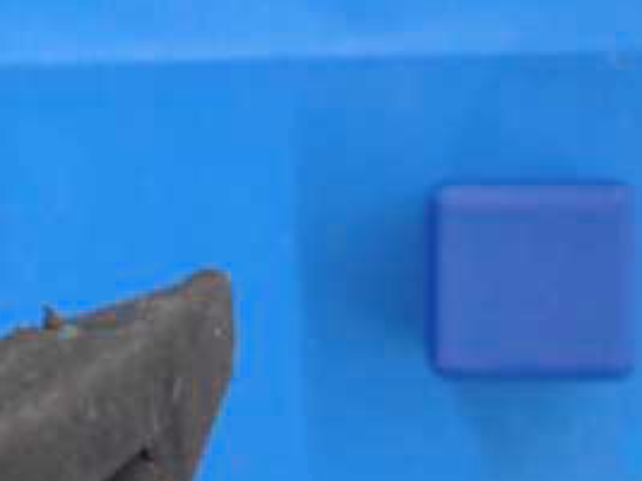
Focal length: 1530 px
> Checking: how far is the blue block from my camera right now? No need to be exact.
29cm
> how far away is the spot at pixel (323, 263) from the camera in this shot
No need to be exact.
34cm
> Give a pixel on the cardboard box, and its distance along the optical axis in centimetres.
I'd need a view that shows the cardboard box, and this one doesn't.
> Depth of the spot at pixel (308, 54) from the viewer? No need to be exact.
34cm
